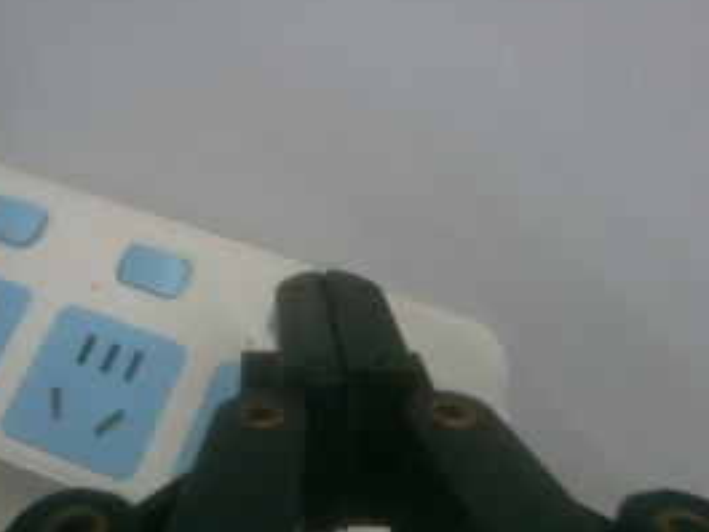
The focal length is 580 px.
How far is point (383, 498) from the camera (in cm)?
8.1
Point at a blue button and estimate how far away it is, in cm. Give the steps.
Pixel: (12, 220)
Opposite edges: (3, 242), (18, 199)
Size in the image = √((18 − 3)² + (242 − 199)²) = 46 px
Physical size ≈ 1.3 cm
Depth = focal length × physical size ÷ size in the image = 580 × 1.3 ÷ 46 = 16.4 cm
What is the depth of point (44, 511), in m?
0.06
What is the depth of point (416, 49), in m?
0.22
